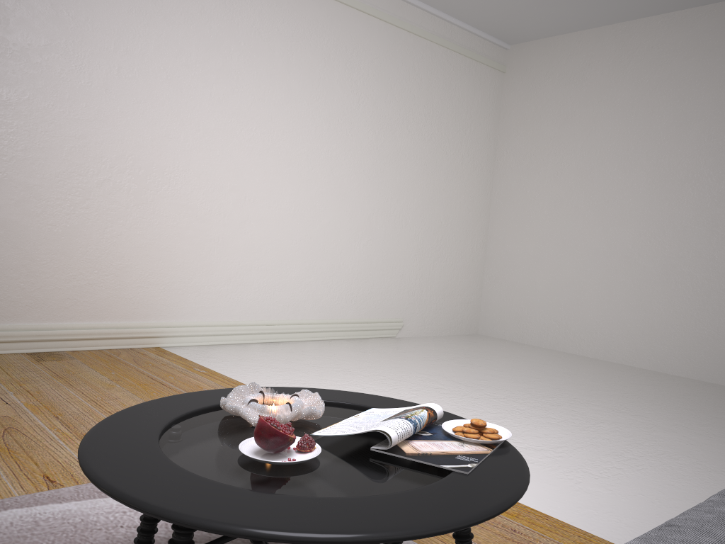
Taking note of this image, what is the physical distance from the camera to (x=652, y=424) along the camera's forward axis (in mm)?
3649

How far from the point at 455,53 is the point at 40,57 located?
390 cm

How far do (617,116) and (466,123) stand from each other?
4.91 ft

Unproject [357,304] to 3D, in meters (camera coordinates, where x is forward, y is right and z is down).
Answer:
(5.81, -0.27, 0.30)

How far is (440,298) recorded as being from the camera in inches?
259

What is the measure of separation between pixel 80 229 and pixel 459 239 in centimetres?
380

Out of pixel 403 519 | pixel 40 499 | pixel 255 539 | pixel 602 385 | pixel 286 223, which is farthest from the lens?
pixel 286 223

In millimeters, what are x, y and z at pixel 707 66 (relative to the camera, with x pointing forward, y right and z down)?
(5386, 2748, -1772)

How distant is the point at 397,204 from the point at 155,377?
3064 millimetres

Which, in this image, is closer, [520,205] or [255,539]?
[255,539]

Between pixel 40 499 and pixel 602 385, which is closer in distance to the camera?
pixel 40 499

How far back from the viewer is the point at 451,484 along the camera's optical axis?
1187mm

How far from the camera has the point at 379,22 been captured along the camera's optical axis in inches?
223

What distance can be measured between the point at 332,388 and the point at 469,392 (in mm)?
898

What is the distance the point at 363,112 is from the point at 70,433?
12.7ft

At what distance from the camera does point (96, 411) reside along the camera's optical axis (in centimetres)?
287

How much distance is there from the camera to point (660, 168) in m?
5.65

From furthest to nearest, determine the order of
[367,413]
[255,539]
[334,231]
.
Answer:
[334,231]
[367,413]
[255,539]

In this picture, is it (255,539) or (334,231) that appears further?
(334,231)

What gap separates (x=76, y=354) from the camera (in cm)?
404

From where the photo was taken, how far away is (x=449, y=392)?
4.01 metres

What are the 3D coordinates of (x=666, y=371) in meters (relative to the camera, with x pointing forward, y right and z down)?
(5.54, 2.46, 0.87)

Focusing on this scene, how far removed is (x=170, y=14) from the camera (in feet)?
14.3
